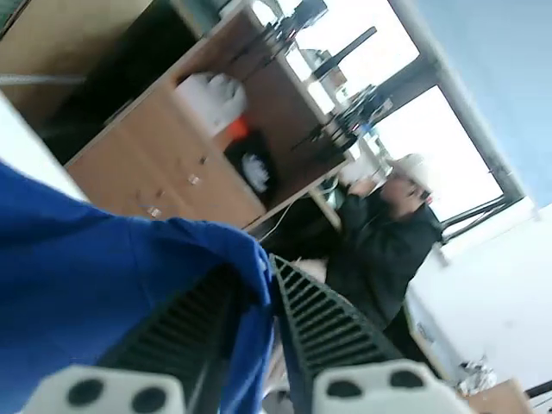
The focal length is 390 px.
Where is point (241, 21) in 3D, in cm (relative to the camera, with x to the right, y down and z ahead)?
(-12.9, -57.2, 120.5)

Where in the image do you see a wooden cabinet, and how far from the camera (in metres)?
(164, 164), 1.183 metres

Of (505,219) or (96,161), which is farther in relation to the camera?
(505,219)

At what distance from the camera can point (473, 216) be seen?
7.803 ft

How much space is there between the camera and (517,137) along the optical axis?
2.04 metres

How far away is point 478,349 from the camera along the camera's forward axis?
2419 mm

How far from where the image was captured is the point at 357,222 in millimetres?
1597

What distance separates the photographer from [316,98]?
3.987 ft

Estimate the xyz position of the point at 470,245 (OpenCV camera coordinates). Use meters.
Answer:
(1.148, 0.234, 2.400)

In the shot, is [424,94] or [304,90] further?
[424,94]

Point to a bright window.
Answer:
(405, 103)

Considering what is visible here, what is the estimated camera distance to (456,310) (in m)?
2.44

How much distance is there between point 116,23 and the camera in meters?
1.35

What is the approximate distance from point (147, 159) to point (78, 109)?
73.3 cm

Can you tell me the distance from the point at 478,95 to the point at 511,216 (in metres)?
0.76

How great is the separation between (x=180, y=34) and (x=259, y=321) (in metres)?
1.77

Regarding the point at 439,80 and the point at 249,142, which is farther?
the point at 439,80

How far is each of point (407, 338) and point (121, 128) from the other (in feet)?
4.71

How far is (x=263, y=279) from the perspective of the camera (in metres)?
0.12
